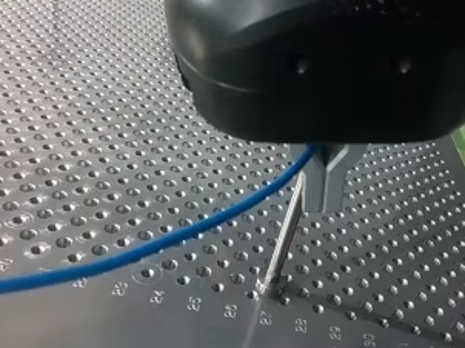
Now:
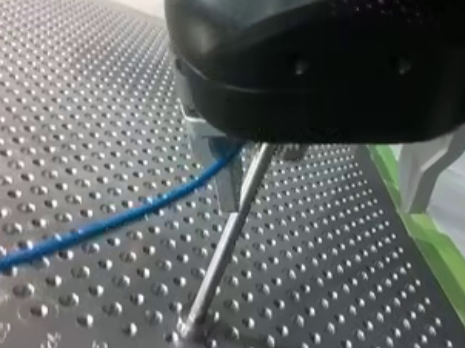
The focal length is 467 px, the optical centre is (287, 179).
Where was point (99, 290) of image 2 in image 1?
[193, 256]
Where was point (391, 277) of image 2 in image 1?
[459, 245]
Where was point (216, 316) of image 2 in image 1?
[289, 278]
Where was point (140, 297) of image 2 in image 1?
[226, 262]
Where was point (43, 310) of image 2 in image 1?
[151, 272]
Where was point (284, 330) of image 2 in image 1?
[349, 290]
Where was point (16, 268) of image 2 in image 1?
[128, 240]
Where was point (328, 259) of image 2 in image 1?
[395, 229]
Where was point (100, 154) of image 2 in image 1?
[189, 143]
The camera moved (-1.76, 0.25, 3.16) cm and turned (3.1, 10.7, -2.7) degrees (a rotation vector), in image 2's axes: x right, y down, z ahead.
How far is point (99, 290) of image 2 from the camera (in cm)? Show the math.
Same point in image 1: (193, 256)
Lens distortion: small
Corrected for the turn = (193, 256) rotated by (-3.1, -10.7, 2.7) degrees = (91, 281)
Shift in y = 281 − 290 = -9 px, too small to triangulate
Estimated depth ≈ 23.4 cm
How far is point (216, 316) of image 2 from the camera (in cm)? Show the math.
Same point in image 1: (289, 278)
Lens distortion: small
Corrected for the turn = (289, 278) rotated by (-3.1, -10.7, 2.7) degrees = (195, 305)
Shift in x = 195 − 216 = -21 px
Pixels from centre = 195 − 287 = -92 px
Depth = (focal length × move right − pixels from centre × move ahead) ÷ shift = (467 × (-1.76) − (-92) × 3.16) ÷ (-21) = (-821.92 − (-290.72)) ÷ (-21) = -531.2 ÷ (-21) = 25.3 cm
